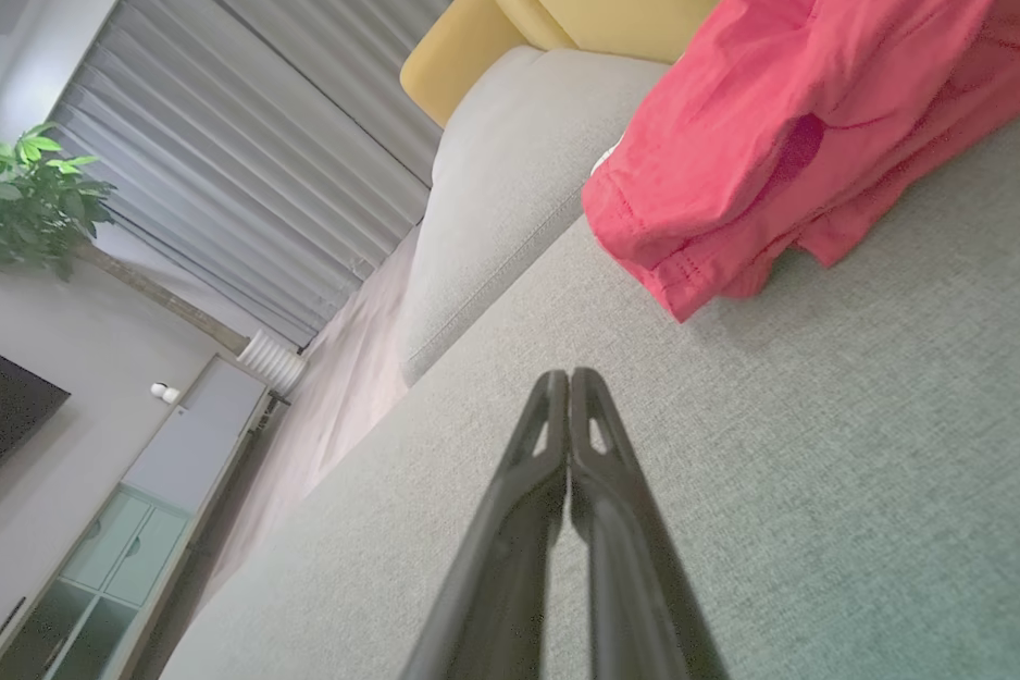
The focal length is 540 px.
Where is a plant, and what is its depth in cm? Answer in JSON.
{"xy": [25, 197], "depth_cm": 262.3}
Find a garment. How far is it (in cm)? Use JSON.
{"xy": [823, 94], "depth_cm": 15.8}
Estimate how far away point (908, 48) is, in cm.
15.0
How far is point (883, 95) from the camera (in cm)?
15.6
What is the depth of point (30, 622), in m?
1.678
